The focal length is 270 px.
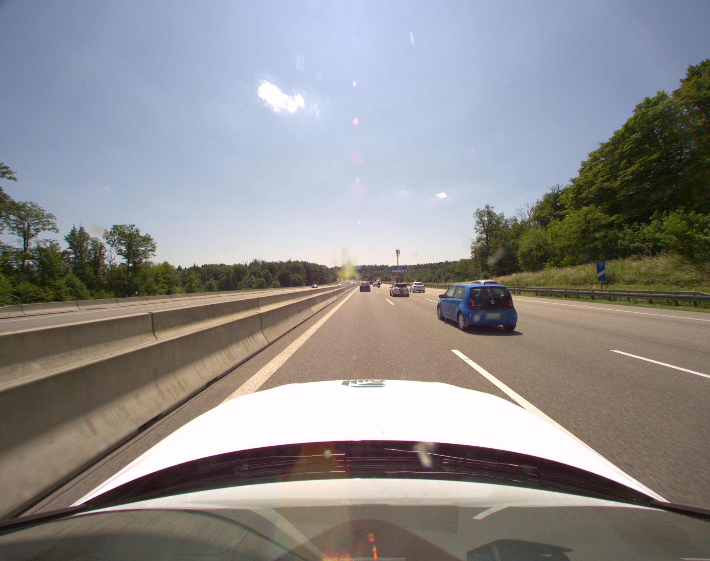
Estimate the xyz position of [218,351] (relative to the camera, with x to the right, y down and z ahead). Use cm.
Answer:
(-240, 122, 452)

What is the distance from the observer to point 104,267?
67.7m

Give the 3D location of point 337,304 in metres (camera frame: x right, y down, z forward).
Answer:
(-1.60, 1.78, 18.96)

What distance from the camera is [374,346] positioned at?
6.23 metres

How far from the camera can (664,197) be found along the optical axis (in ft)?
81.0

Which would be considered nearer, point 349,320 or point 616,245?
point 349,320

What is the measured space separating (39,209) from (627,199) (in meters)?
89.5

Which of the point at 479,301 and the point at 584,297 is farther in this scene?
the point at 584,297

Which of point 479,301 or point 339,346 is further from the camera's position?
point 479,301

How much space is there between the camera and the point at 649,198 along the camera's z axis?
2489cm

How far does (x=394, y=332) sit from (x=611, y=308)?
14.6 metres

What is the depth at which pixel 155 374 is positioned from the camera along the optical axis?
3172 millimetres

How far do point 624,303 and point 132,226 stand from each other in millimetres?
83833

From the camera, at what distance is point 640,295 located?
16953 mm

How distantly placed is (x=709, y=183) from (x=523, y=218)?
55716 millimetres

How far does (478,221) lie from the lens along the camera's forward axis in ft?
262

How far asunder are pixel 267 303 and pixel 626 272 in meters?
27.4

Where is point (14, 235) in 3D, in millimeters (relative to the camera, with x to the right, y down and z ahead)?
(-64282, -7923, 49467)

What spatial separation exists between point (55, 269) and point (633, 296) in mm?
71548

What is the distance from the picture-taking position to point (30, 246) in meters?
48.2

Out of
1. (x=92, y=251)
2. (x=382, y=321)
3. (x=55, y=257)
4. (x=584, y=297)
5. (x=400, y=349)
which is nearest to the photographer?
(x=400, y=349)

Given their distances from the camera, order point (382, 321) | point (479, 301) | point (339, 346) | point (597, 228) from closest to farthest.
point (339, 346) < point (479, 301) < point (382, 321) < point (597, 228)

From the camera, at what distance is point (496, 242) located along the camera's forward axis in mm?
67076
